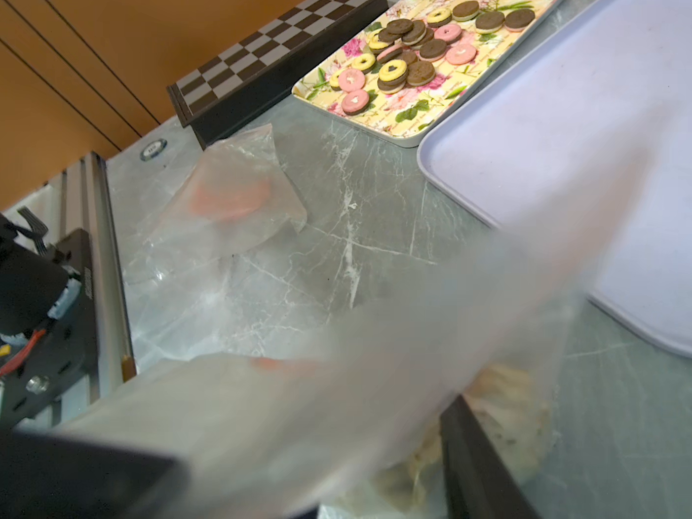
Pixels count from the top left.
Left or right of the claw is the lilac tray @ <689, 106>?
=> Right.
how far forward along the gripper's axis is the lilac tray @ <689, 106> relative to the finger tips
In cm, please.
=> Around 18 cm.
How much higher or lower than the tool line is the lilac tray @ <689, 106>, as seen by the wrist camera in cm?
=> 5 cm up.
